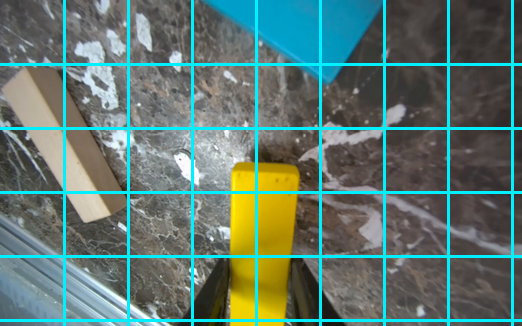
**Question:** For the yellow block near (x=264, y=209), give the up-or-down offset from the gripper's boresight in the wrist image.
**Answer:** up 3.6 centimetres

